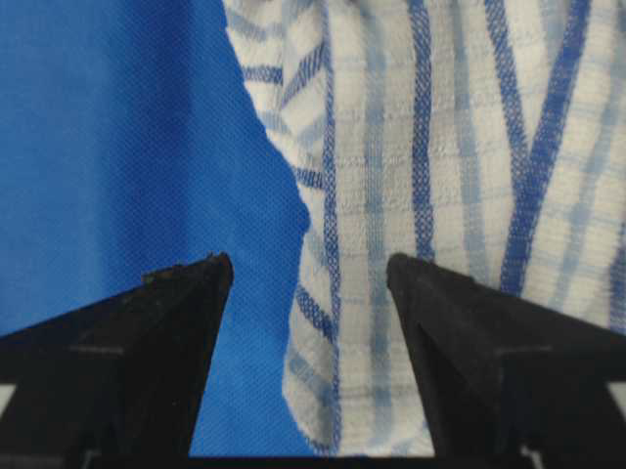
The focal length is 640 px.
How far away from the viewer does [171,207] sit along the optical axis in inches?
8.07

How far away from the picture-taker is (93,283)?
0.206 m

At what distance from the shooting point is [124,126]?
20.5 cm

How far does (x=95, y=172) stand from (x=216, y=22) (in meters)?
0.062

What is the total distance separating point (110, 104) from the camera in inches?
8.07

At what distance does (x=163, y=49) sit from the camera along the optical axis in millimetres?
205

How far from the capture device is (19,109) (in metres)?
0.206

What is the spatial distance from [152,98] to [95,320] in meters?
0.123

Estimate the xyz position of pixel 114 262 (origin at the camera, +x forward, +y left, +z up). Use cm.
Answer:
(20.5, 6.3, -0.6)

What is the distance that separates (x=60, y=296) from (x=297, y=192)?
84mm

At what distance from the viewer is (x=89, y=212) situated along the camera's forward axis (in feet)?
0.675

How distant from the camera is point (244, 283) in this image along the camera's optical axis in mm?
204

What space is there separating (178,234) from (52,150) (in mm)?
49

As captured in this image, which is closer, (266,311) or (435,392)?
(435,392)

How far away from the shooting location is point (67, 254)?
206 mm

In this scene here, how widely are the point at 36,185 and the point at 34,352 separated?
13.6 cm

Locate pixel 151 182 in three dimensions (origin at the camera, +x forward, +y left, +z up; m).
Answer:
(0.205, 0.051, 0.020)

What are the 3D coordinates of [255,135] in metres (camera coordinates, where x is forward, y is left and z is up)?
(0.204, 0.017, 0.035)

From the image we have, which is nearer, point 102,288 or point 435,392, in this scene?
point 435,392

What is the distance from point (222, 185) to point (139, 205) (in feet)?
0.091
